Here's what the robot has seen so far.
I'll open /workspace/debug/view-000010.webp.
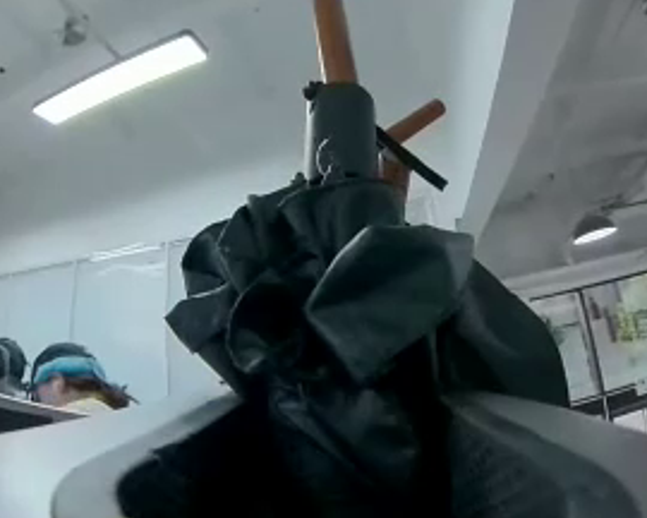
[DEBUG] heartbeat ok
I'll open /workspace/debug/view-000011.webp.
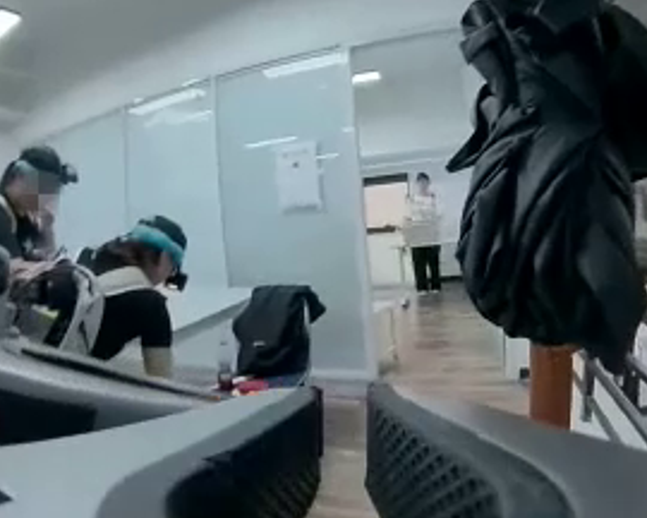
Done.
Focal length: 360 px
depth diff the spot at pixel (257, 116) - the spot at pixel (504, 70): 8.3 feet
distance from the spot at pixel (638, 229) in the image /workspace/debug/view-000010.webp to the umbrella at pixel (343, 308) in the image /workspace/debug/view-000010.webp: 19.4 feet
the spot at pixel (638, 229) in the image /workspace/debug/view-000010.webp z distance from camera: 13.3 feet
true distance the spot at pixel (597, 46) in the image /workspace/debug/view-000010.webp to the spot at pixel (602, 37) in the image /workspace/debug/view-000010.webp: 0.4 feet
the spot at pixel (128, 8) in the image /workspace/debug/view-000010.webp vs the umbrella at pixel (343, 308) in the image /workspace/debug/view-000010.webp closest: The umbrella at pixel (343, 308) in the image /workspace/debug/view-000010.webp
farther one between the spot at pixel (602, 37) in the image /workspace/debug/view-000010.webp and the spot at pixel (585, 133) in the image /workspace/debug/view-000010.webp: The spot at pixel (585, 133) in the image /workspace/debug/view-000010.webp
